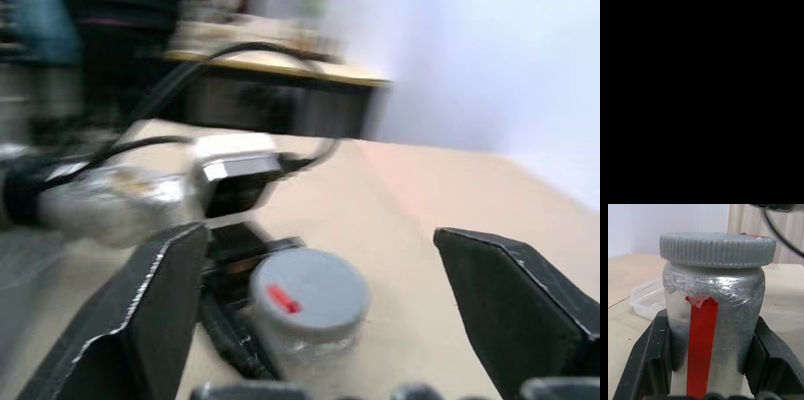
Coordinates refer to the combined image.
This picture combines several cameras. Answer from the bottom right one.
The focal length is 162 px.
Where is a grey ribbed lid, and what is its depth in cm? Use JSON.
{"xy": [717, 246], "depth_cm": 5.3}
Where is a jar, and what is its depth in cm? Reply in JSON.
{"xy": [729, 326], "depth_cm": 6.0}
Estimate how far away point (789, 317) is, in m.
0.250
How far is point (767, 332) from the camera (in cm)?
7.0
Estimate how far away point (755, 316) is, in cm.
6.3
